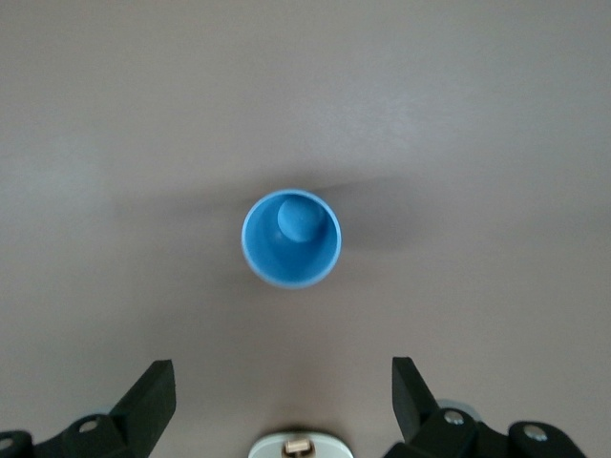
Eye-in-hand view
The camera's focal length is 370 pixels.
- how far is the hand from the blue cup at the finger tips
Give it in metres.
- 0.260m
